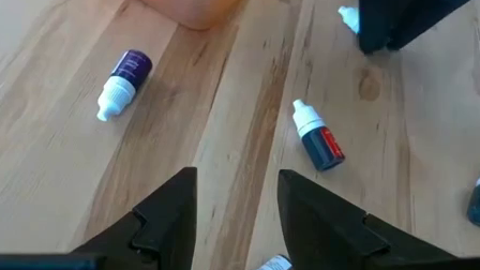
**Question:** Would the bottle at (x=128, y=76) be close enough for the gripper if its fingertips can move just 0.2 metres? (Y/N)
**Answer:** Y

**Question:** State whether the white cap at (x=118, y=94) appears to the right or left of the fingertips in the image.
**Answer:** left

